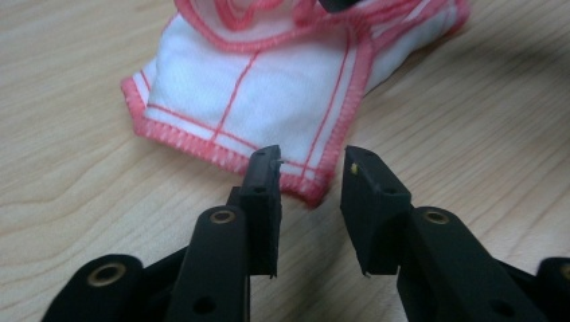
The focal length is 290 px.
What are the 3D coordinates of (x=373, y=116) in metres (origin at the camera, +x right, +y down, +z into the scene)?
(0.039, -0.020, 0.131)

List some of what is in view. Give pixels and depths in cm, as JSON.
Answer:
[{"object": "cloth", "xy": [256, 94], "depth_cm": 10.8}, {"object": "counter", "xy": [73, 195], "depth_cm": 12.0}]

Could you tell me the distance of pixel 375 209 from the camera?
70mm

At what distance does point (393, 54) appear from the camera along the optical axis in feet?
0.44

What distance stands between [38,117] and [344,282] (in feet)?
0.53

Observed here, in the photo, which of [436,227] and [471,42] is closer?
[436,227]

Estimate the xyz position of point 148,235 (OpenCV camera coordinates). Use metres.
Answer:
(-0.052, 0.028, 0.110)

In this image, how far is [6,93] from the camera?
15.3 centimetres

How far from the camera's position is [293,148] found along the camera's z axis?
0.376ft

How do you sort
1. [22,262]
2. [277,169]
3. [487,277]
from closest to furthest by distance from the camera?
[487,277] < [277,169] < [22,262]

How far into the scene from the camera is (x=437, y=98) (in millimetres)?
133

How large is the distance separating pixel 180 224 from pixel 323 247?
0.05 metres

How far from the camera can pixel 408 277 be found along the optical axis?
0.219ft

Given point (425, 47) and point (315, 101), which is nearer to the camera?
point (315, 101)

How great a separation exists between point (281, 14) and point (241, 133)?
0.06 m

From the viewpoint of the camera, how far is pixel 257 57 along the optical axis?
0.398 feet

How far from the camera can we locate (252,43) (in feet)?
0.39

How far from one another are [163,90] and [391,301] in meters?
0.11
